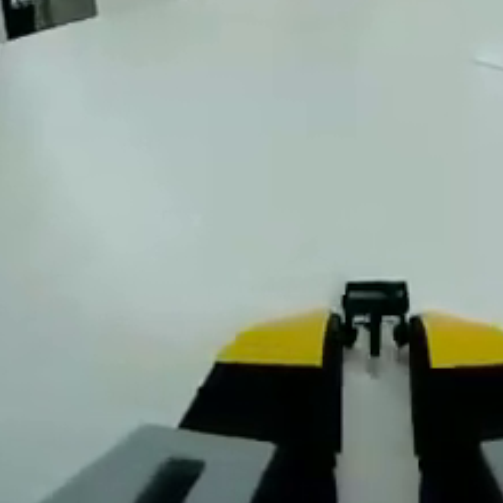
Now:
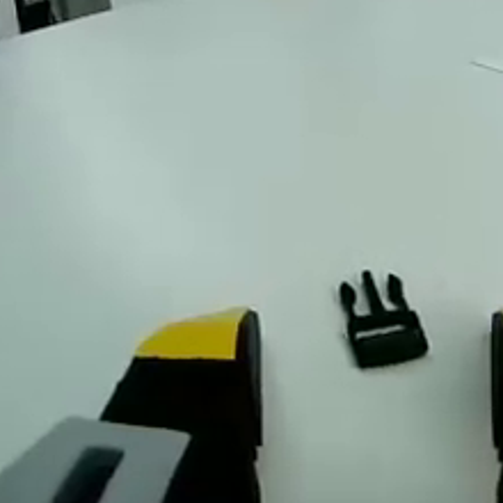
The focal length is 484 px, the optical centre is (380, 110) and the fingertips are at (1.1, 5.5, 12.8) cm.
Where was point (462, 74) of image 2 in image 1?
[450, 74]
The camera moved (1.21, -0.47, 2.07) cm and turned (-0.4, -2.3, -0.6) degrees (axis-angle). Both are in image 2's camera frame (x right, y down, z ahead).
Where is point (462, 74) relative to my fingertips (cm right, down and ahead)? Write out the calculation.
In image 1: (450, 74)
Lens distortion: small
Without the rotation = (450, 74) rotated by (0.4, 2.3, 0.6) degrees = (470, 71)
Parallax in x = 470 - 462 = 8 px, too small to triangulate
Depth ≈ 30.9 cm
Right of the camera = (x - centre x) · depth / focal length = (462 - 380) · 30.9 / 484 = 5.2 cm
Down from the camera = (y - centre y) · depth / focal length = (74 - 110) · 30.9 / 484 = -2.3 cm
From the fingertips = (right, down, depth) - fingertips = (5.2, -2.3, 30.9) - (1.1, 5.5, 12.8) = (4.1, -7.8, 18.1) cm
Between the fingers? no
